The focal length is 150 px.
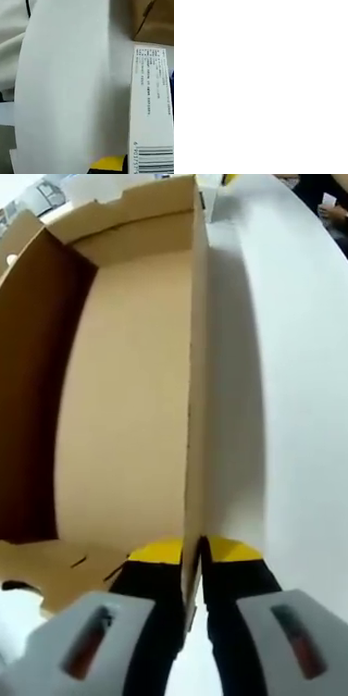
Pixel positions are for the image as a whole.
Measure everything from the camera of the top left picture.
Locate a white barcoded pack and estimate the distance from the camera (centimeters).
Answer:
(151, 115), 8.8 centimeters

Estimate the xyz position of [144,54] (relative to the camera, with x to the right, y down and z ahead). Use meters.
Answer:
(0.047, -0.027, 0.113)

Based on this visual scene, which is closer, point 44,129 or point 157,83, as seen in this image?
point 157,83

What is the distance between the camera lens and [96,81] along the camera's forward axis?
0.567 feet

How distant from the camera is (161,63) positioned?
104 millimetres

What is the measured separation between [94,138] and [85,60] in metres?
0.091

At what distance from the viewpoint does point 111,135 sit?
0.156 meters

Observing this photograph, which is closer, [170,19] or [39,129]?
[170,19]

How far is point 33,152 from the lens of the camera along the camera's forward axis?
15.5cm

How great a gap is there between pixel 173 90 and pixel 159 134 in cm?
8.8

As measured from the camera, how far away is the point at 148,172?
7.1 cm

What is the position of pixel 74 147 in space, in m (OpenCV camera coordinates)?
(-0.018, 0.065, 0.155)

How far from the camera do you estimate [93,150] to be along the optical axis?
153mm

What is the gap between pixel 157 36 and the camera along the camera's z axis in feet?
0.549

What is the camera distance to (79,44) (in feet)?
0.615

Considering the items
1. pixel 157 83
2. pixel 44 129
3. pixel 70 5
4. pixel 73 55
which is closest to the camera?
pixel 157 83

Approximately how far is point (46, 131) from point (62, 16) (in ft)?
0.514

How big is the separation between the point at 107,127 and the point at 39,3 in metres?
0.218
